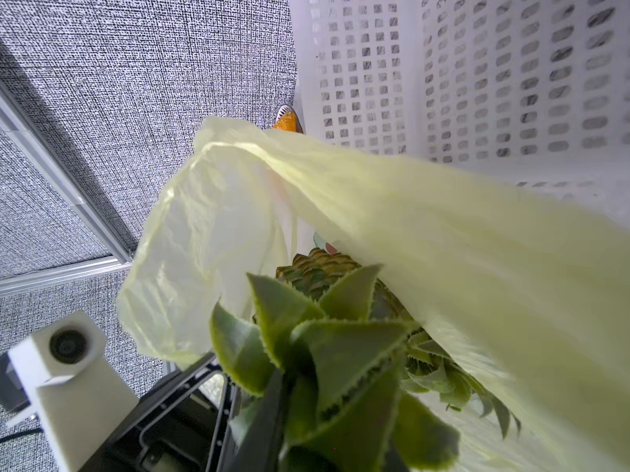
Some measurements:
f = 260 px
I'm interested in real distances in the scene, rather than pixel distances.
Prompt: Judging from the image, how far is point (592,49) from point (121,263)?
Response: 103.3 centimeters.

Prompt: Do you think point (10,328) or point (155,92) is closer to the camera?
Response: Point (155,92).

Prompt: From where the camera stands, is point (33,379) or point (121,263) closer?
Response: Point (33,379).

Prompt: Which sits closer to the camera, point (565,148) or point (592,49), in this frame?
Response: Point (592,49).

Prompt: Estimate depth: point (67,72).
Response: 41.7 centimeters.

